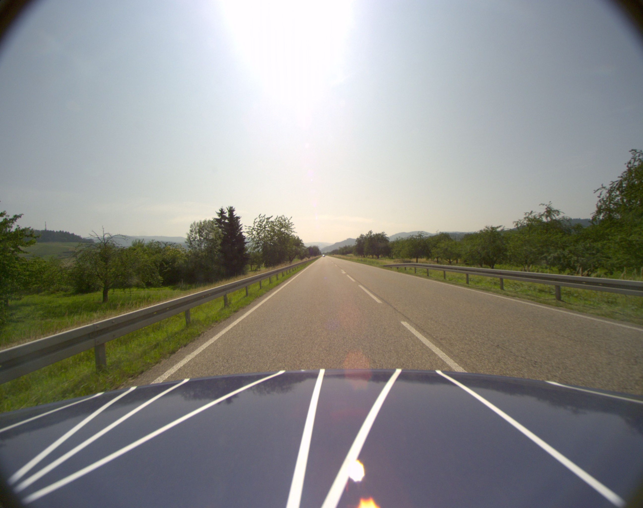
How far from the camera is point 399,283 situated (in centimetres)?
1234

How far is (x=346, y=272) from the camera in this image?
65.5 feet

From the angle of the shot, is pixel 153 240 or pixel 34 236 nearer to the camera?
pixel 34 236

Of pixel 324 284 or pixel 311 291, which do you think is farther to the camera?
pixel 324 284

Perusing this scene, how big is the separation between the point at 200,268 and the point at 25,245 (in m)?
24.7

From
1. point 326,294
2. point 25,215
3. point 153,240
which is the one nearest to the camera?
point 326,294

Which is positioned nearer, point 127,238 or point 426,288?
point 426,288

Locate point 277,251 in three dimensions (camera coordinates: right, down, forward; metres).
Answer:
(-6.82, -0.83, 34.35)

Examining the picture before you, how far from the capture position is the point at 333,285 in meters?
12.1

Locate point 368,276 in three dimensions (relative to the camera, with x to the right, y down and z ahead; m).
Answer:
(3.30, 1.47, 16.38)

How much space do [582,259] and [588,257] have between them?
2.07 metres

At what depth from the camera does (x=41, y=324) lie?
52.4 feet

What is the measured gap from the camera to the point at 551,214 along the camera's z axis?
39.5 metres

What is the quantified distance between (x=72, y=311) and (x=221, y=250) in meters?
26.2

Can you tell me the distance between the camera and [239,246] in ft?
155

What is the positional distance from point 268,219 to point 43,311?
2491cm

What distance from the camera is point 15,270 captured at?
46.7 ft

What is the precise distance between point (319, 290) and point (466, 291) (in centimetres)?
617

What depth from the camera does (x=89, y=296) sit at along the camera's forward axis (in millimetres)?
26076

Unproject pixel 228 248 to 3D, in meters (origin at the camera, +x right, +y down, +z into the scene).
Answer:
(-19.23, -1.52, 46.01)

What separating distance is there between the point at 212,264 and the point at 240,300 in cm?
3375

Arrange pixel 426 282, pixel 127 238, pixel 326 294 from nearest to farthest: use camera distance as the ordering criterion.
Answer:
pixel 326 294
pixel 426 282
pixel 127 238

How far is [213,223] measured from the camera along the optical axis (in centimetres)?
4069
